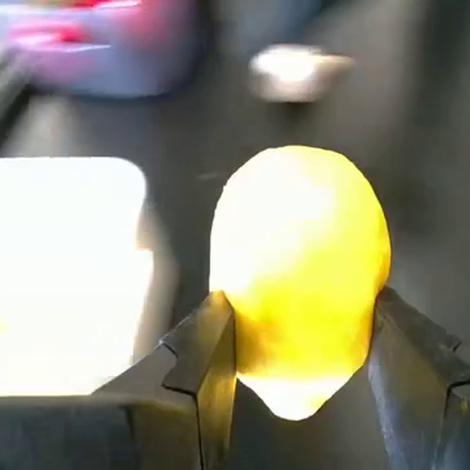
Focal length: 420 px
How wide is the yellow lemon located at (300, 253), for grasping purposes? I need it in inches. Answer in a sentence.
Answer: To grasp the yellow lemon located at (300, 253), the gripper must open about 1.6 in.
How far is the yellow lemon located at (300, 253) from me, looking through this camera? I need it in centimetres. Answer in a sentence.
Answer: Relative to the camera, the yellow lemon located at (300, 253) sits at a depth of 8.8 cm.
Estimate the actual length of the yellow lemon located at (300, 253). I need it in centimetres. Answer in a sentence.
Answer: The actual length of the yellow lemon located at (300, 253) is close to 6.8 cm.
